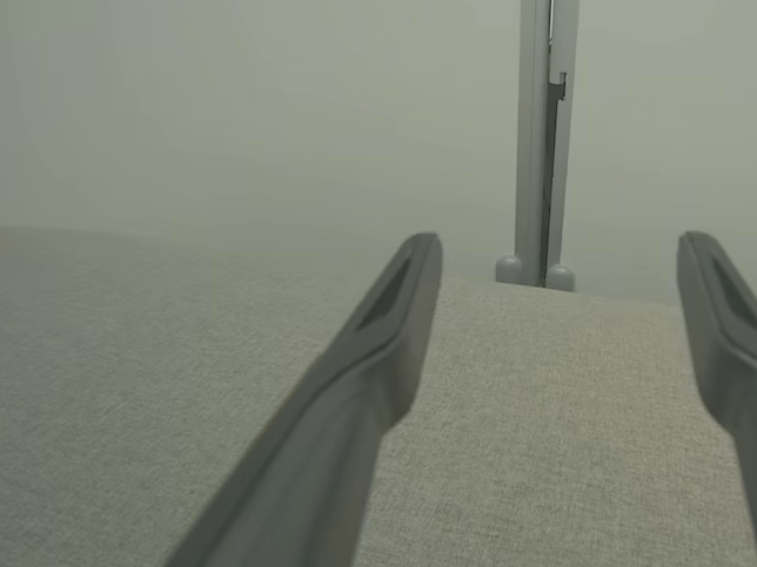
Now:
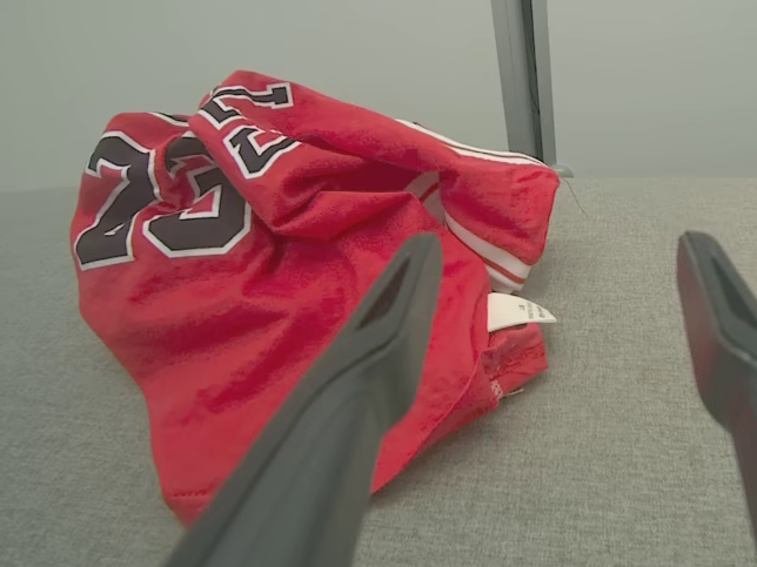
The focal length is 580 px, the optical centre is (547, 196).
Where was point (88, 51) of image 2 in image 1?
[121, 93]
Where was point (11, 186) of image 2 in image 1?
[15, 209]
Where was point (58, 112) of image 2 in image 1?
[78, 145]
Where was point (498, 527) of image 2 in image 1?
out of view
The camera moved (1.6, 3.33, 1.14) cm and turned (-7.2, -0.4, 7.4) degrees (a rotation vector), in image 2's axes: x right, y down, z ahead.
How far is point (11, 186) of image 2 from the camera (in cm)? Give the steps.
Match in image 1: (15, 209)
Lens distortion: too large to triangulate
Depth by eye ≈ 96.3 cm
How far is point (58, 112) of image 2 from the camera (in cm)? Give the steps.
Match in image 1: (78, 145)
Lens distortion: too large to triangulate
Depth by eye ≈ 88.5 cm
